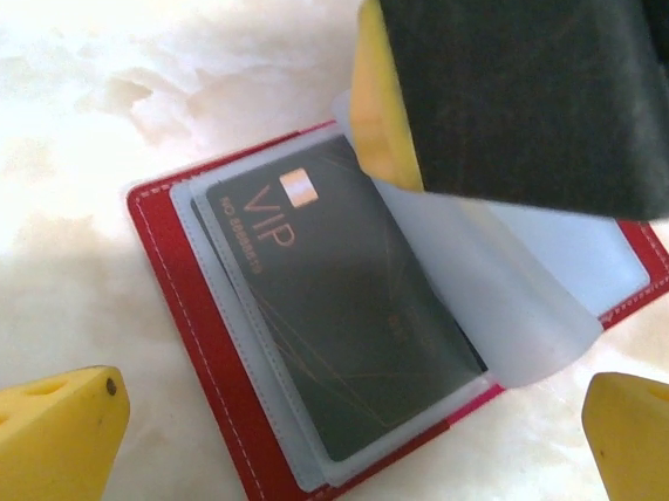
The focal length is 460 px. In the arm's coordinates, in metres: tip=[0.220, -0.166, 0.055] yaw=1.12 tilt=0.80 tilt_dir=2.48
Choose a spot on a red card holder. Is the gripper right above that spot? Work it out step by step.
Red card holder: at (177, 293)
Spot straight below the gripper: (325, 388)
Error right in the picture ~ -0.044 m
Error up in the picture ~ 0.027 m
Picture right, in the arm's axes = (cos(yaw), sin(yaw)) = (cos(1.12), sin(1.12)) = (0.436, 0.900)
Picture up, in the arm's axes = (-sin(yaw), cos(yaw)) = (-0.900, 0.436)
Move = error right * picture right + error up * picture up = -0.044 * (0.436, 0.900) + 0.027 * (-0.900, 0.436) = (-0.043, -0.028) m
Goal = tip + move = (0.220, -0.166) + (-0.043, -0.028) = (0.177, -0.194) m
Distance to move = sqrt((-0.043)**2 + (-0.028)**2) = 0.051 m
Lined up (within 0.02 m)? 0.051 >= 0.02, so no
